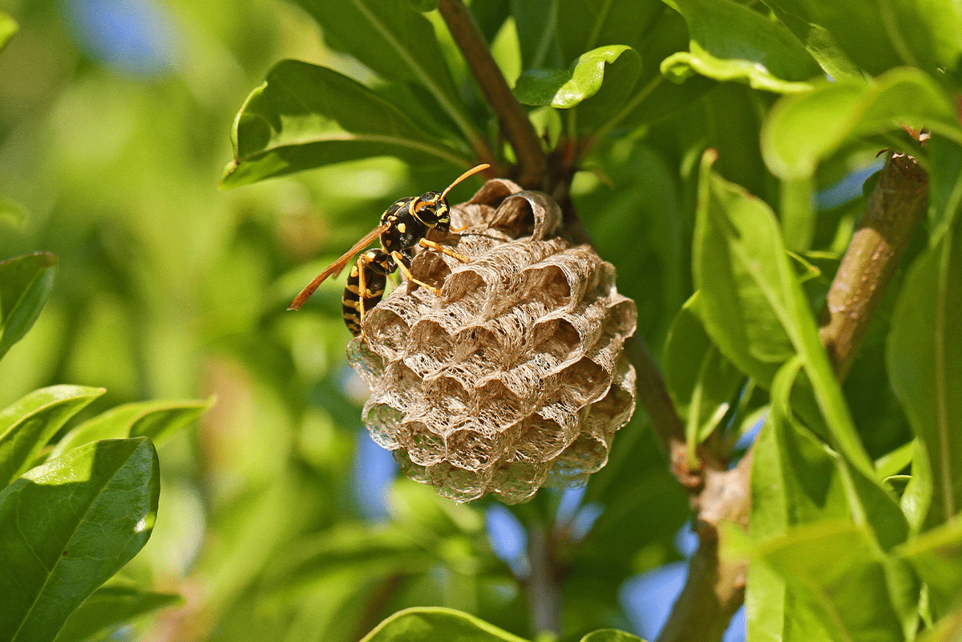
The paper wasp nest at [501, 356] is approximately 0.025 m in width.
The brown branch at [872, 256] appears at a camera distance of 0.102 m.
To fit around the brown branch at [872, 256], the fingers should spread 0.004 m.
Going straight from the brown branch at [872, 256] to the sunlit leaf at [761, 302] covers 0.016 m.
